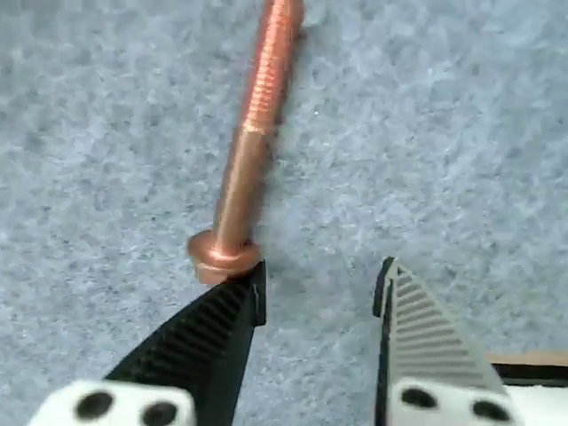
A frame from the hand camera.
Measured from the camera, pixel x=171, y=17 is 3.4 in away.
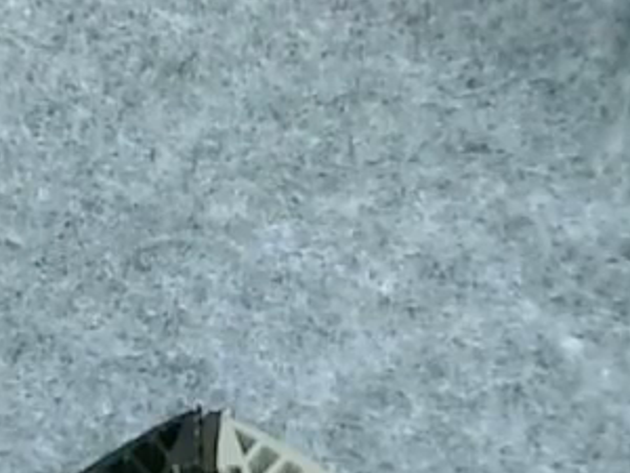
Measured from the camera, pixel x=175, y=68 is 4.8 in away.
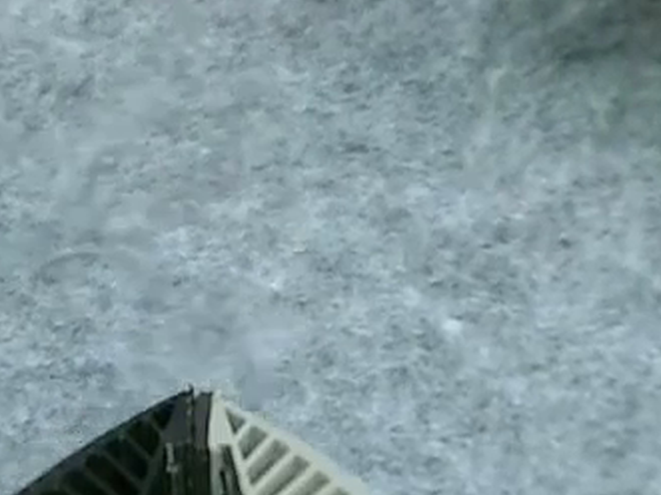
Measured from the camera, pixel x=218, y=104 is 4.7 in away.
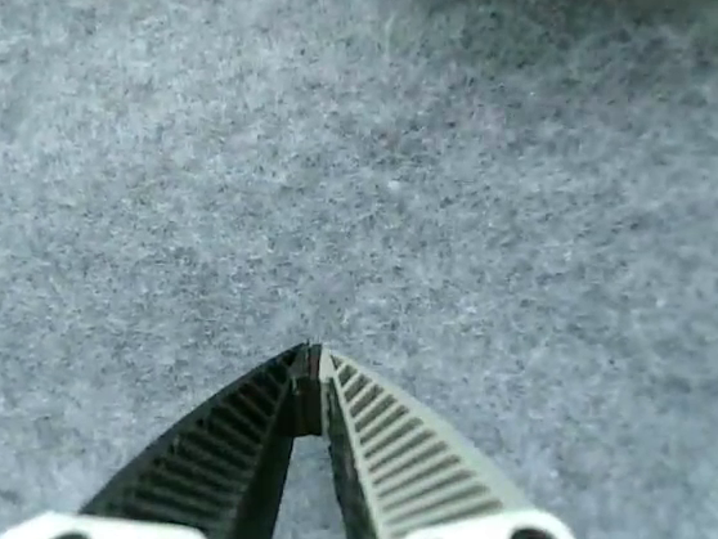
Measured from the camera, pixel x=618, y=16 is 4.9 in away.
